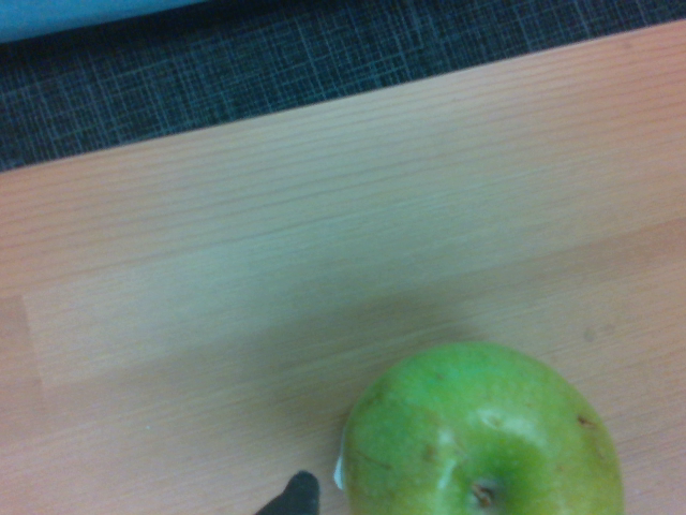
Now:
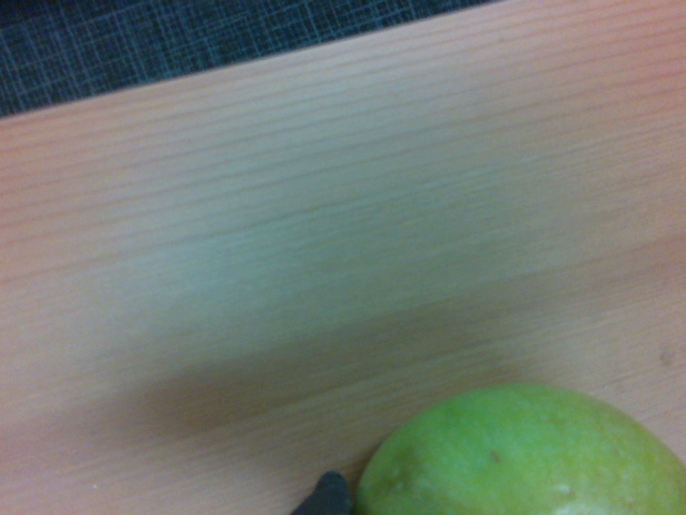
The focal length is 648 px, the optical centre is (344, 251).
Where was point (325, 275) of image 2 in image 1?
[325, 269]
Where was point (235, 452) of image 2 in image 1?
[255, 402]
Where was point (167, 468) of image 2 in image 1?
[203, 414]
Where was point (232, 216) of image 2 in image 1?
[256, 224]
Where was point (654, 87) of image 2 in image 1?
[570, 133]
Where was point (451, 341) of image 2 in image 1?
[421, 320]
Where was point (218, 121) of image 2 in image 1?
[247, 156]
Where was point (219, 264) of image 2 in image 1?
[245, 260]
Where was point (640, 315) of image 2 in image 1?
[566, 303]
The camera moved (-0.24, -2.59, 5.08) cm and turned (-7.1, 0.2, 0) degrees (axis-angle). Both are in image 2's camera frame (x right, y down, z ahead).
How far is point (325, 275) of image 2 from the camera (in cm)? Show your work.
Match in image 1: (325, 269)
Lens distortion: small
Corrected for the turn = (325, 269) rotated by (7.1, -0.2, 0) degrees = (323, 189)
Disparity in y = 189 − 275 = -86 px
Pixels from centre = 189 − 251 = -62 px
Depth = (focal length × move down − pixels from centre × move ahead) / disparity = (648 × (-2.59) − (-62) × 5.08) / (-86) = (-1678.32 − (-314.96)) / (-86) = -1363.36 / (-86) = 15.9 cm
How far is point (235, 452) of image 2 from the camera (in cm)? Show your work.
Match in image 1: (255, 402)
Lens distortion: small
Corrected for the turn = (255, 402) rotated by (7.1, -0.2, 0) degrees = (255, 319)
Disparity in y = 319 − 452 = -133 px
Pixels from centre = 319 − 251 = 68 px
Depth = (focal length × move down − pixels from centre × move ahead) / disparity = (648 × (-2.59) − 68 × 5.08) / (-133) = (-1678.32 − 345.44) / (-133) = -2023.76 / (-133) = 15.2 cm
